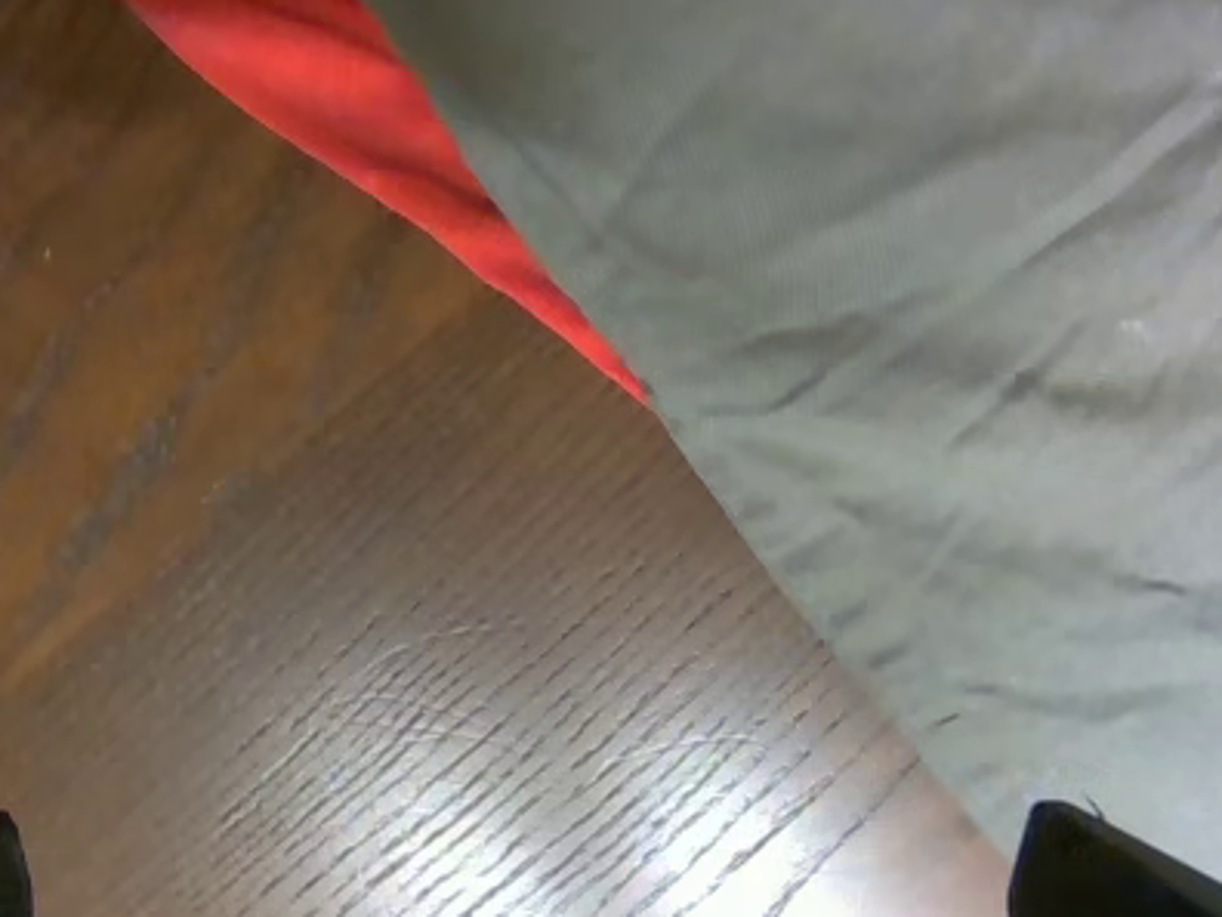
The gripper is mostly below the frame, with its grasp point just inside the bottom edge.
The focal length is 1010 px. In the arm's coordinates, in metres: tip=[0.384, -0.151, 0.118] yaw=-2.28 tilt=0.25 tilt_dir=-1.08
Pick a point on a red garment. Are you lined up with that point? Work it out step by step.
Red garment: at (279, 35)
Where the gripper would land: (460, 572)
Offset right in the picture ≈ -0.033 m
Offset up in the picture ≈ 0.105 m
Picture right, in the arm's axes = (cos(yaw), sin(yaw)) = (cos(-2.28), sin(-2.28)) = (-0.651, -0.759)
Picture up, in the arm's axes = (-sin(yaw), cos(yaw)) = (0.759, -0.651)
Move = offset right × picture right + offset up × picture up = -0.033 × (-0.651, -0.759) + 0.105 × (0.759, -0.651) = (0.101, -0.043) m
Goal = tip + move = (0.384, -0.151) + (0.101, -0.043) = (0.485, -0.194) m
Distance to move = √(0.101² + (-0.043)²) = 0.110 m
Lined up (within 0.02 m)? 0.110 ≥ 0.02, so no
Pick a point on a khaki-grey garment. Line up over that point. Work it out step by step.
Khaki-grey garment: at (1026, 245)
Where the gripper would land: (460, 572)
Offset right in the picture ≈ 0.108 m
Offset up in the picture ≈ 0.069 m
Picture right, in the arm's axes = (cos(yaw), sin(yaw)) = (cos(-2.28), sin(-2.28)) = (-0.651, -0.759)
Picture up, in the arm's axes = (-sin(yaw), cos(yaw)) = (0.759, -0.651)
Move = offset right × picture right + offset up × picture up = 0.108 × (-0.651, -0.759) + 0.069 × (0.759, -0.651) = (-0.018, -0.127) m
Goal = tip + move = (0.384, -0.151) + (-0.018, -0.127) = (0.366, -0.278) m
Distance to move = √((-0.018)² + (-0.127)²) = 0.128 m
Lined up before the move (within 0.02 m)? 0.128 ≥ 0.02, so no
